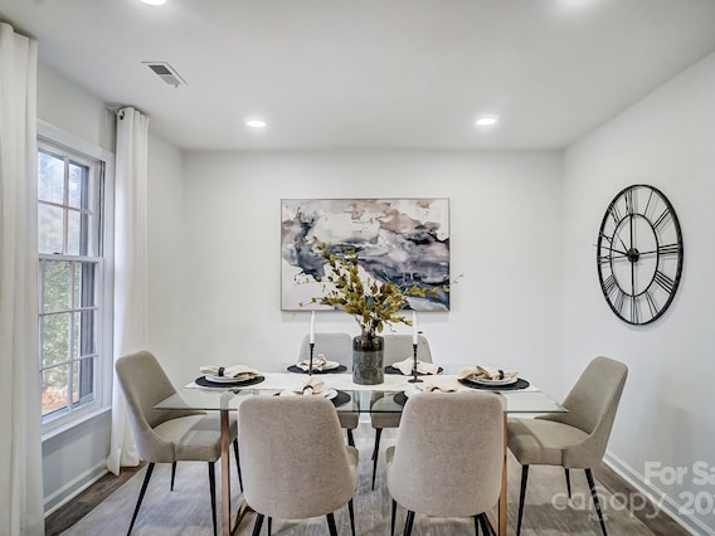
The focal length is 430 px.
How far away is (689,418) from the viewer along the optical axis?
7.52ft

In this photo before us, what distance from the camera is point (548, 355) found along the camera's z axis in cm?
391

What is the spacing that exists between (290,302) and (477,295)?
1.76 m

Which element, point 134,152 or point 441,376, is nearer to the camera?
point 441,376

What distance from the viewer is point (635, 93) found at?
269 centimetres

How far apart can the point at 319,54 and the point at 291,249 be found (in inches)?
79.8

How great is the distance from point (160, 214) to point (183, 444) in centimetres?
219

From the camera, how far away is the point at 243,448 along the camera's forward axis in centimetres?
173

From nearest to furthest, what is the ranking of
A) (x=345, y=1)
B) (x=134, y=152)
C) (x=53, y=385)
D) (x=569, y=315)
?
(x=345, y=1)
(x=53, y=385)
(x=134, y=152)
(x=569, y=315)

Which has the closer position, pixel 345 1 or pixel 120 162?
pixel 345 1

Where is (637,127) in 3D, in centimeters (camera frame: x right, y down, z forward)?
(190, -95, 282)

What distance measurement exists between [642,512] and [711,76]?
97.6 inches

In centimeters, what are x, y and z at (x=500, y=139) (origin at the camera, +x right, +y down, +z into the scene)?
(124, -112, 364)

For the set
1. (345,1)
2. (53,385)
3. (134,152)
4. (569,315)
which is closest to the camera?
(345,1)

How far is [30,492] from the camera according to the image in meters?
2.20

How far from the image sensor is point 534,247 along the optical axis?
155 inches

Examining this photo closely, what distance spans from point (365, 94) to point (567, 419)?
93.5 inches

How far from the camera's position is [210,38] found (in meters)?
2.16

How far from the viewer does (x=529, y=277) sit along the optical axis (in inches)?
155

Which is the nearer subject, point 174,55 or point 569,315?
point 174,55

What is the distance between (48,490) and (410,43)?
320 cm

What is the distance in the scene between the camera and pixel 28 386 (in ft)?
7.22

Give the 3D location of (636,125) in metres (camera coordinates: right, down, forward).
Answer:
(1.90, -0.97, 2.83)
